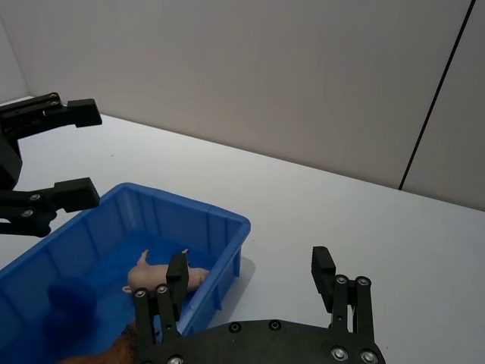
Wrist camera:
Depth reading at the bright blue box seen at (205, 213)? 33.6 centimeters
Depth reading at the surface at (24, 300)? 27.8 centimeters
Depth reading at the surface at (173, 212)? 35.6 centimeters
